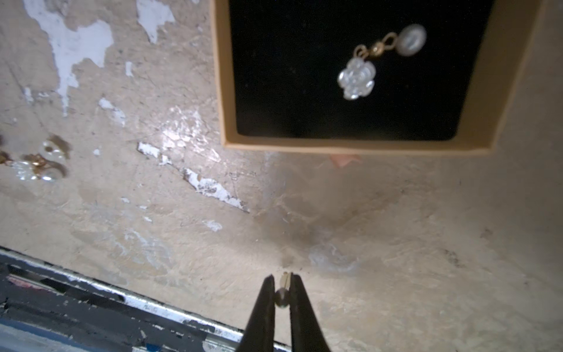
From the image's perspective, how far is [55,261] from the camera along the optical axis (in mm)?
128

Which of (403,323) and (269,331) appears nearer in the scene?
(269,331)

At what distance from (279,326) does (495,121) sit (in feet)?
0.516

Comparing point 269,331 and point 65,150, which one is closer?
point 269,331

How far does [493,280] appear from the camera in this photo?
0.123 metres

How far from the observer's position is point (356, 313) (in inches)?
5.33

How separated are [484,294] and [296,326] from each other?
14.2 centimetres

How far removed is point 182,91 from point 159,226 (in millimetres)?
74

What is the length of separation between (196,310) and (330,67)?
0.538 feet

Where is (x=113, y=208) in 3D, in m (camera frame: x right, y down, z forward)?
(-0.096, 0.018, 0.114)

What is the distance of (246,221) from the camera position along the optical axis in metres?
0.114

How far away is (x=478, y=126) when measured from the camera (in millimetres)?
67

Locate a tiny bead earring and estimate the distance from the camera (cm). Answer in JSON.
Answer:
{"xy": [282, 297], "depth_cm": 8.8}

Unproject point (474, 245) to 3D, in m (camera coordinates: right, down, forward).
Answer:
(0.113, 0.038, 0.115)

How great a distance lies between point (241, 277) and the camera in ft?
0.420

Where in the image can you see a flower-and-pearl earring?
[357,78]

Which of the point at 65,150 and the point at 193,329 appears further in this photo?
the point at 193,329

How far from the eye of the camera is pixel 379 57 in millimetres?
81

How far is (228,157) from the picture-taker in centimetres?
10.2
